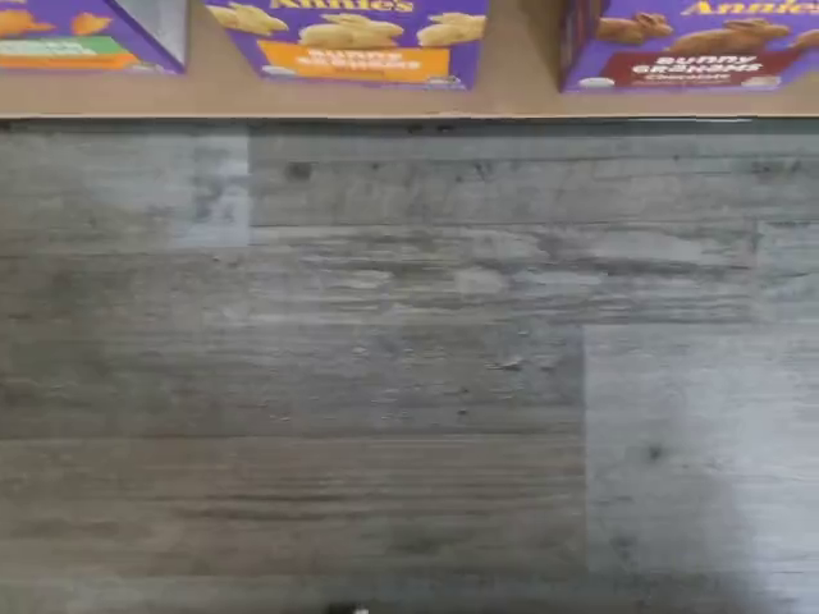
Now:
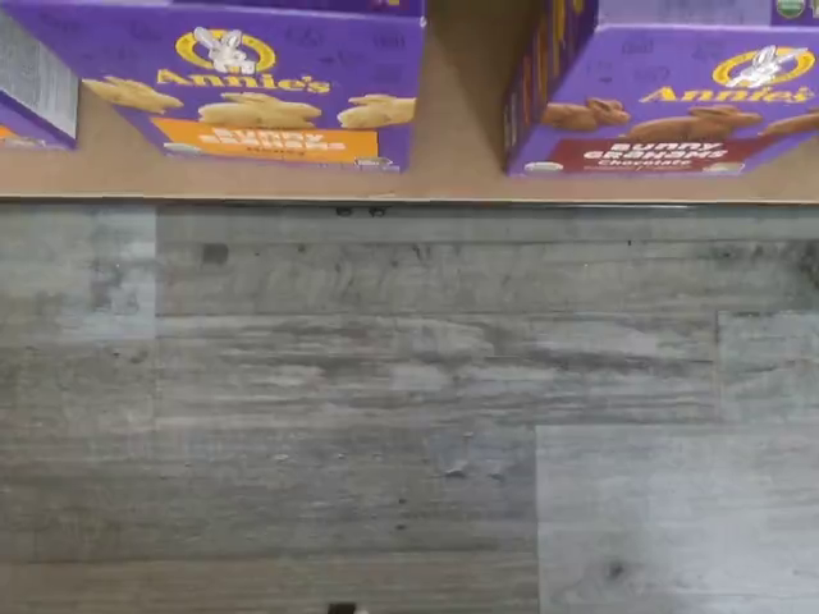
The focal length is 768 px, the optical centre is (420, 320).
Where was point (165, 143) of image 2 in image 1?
[264, 66]
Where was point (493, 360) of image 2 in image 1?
[546, 266]
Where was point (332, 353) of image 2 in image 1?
[402, 259]
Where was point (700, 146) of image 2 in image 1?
[737, 59]
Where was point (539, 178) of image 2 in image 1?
[592, 94]
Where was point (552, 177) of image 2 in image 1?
[604, 93]
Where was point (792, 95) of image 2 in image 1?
[814, 6]
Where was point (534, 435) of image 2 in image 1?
[582, 333]
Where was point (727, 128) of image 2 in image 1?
[760, 41]
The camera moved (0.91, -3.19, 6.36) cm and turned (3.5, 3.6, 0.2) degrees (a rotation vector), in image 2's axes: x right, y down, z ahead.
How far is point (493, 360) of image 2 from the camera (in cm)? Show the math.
In image 1: (546, 266)
Lens distortion: small
Without the rotation = (546, 266) rotated by (-3.5, -3.6, -0.2) degrees = (497, 313)
Disparity in y = 313 - 360 = -47 px
Pixels from centre = 313 - 320 = -7 px
Depth = (focal length * move down - pixels from centre * move ahead) / disparity = (768 * (-3.19) - (-7) * 6.36) / (-47) = (-2449.92 - (-44.52)) / (-47) = -2405.4 / (-47) = 51.2 cm
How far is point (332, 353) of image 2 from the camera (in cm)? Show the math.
In image 1: (402, 259)
Lens distortion: small
Without the rotation = (402, 259) rotated by (-3.5, -3.6, -0.2) degrees = (354, 306)
Disparity in y = 306 - 353 = -47 px
Pixels from centre = 306 - 320 = -14 px
Depth = (focal length * move down - pixels from centre * move ahead) / disparity = (768 * (-3.19) - (-14) * 6.36) / (-47) = (-2449.92 - (-89.04)) / (-47) = -2360.88 / (-47) = 50.2 cm
